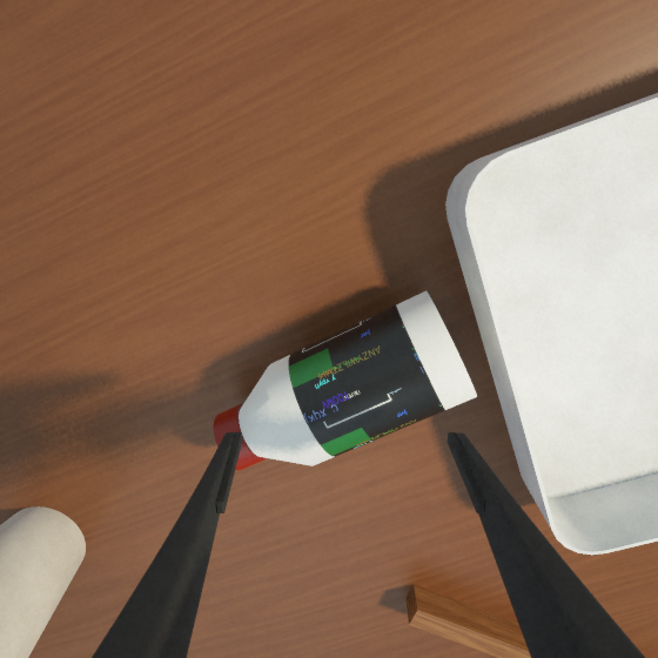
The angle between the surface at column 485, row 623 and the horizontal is 90°.
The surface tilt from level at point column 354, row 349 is 54°.
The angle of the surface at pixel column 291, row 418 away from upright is 73°.
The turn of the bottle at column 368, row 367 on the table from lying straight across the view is 27°.
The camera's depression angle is 73°.
